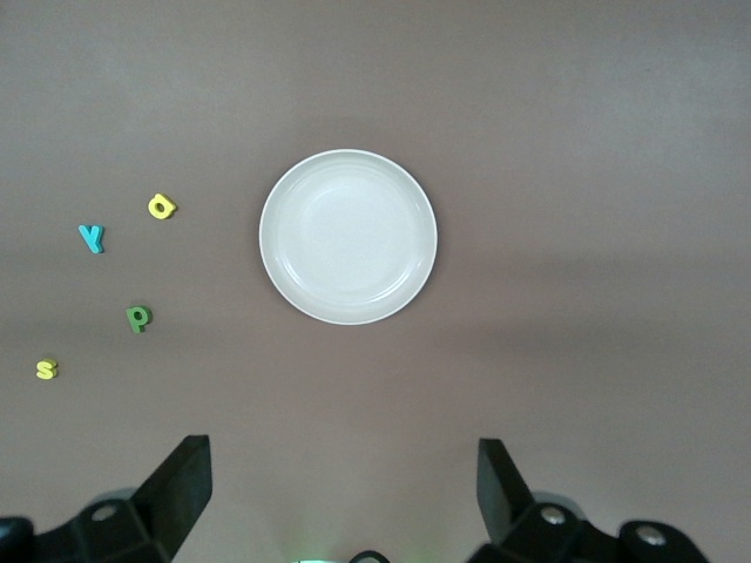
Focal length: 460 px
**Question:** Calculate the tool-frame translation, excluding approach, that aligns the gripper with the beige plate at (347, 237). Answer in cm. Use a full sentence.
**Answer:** To center the beige plate at (347, 237) on the tool axis, the gripper moves 2.1 cm to the left and 7.0 cm up.

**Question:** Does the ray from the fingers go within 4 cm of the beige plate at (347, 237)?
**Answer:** no

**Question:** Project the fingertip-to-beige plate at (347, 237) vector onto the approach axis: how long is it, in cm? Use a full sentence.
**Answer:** The beige plate at (347, 237) lies ahead of the gripper tips, along the gripper axis, by 37.2 cm.

